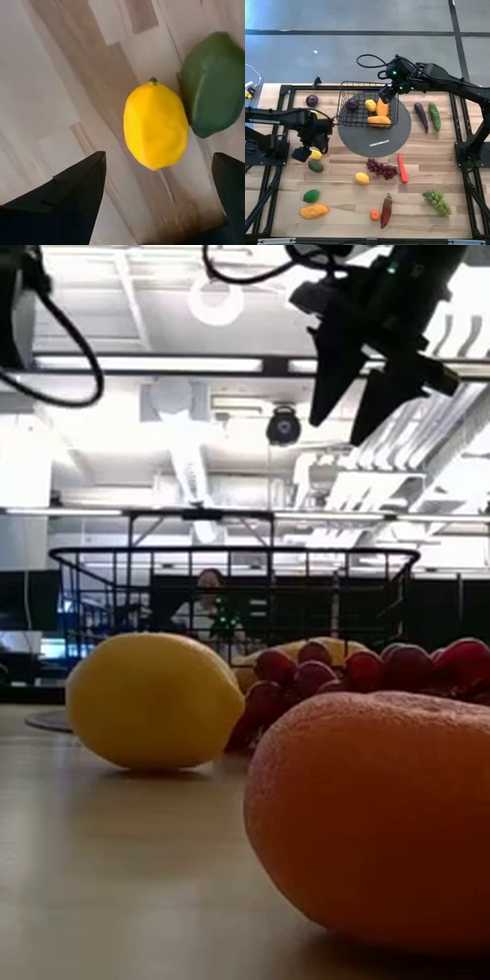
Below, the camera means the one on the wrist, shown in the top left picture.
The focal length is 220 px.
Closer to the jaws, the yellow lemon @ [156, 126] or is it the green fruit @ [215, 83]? the yellow lemon
